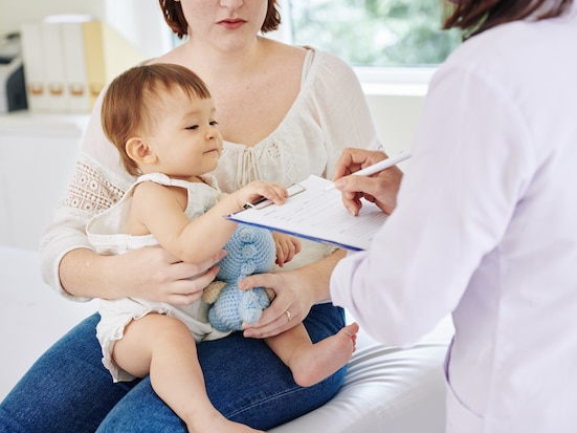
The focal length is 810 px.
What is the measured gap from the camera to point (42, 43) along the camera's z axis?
3.42 m

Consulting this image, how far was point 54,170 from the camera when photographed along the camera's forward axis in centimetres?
332

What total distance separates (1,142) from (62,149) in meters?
0.33

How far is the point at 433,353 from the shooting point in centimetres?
168

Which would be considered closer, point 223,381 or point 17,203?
point 223,381

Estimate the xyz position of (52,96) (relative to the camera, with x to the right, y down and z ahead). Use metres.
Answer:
(-1.01, -0.51, 3.49)

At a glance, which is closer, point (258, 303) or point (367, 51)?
point (258, 303)

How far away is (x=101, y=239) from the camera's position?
5.06 ft

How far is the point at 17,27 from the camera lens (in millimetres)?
3722

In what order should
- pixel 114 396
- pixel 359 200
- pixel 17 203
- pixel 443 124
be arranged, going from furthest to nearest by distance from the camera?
1. pixel 17 203
2. pixel 114 396
3. pixel 359 200
4. pixel 443 124

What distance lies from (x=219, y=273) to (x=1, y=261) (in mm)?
1124

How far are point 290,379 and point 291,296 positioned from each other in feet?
0.49

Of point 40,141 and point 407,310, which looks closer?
point 407,310

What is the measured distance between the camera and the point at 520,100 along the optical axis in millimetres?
823

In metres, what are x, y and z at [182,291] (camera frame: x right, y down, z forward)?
(-0.19, 0.13, 1.42)

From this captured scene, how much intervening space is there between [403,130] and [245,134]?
1267 mm

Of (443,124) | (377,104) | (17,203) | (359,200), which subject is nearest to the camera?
(443,124)

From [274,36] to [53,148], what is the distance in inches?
39.6

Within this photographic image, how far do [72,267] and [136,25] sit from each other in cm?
220

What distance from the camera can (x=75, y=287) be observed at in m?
1.58

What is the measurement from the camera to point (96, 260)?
1.55 meters

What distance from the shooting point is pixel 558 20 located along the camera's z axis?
886mm

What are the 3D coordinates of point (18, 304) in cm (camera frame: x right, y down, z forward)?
(-70, 23, 210)
